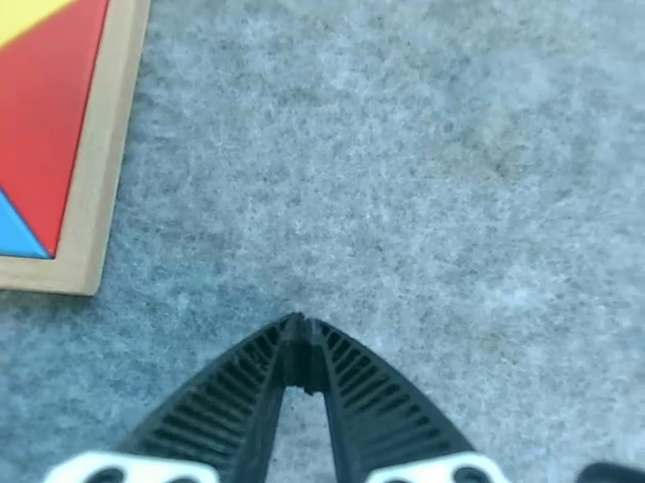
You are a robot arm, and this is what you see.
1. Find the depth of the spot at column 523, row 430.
13.3 cm.
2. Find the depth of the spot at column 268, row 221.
14.6 cm.
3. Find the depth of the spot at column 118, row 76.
14.8 cm.
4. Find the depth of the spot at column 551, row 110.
15.2 cm.
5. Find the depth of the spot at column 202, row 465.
7.6 cm.
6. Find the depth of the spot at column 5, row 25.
14.9 cm.
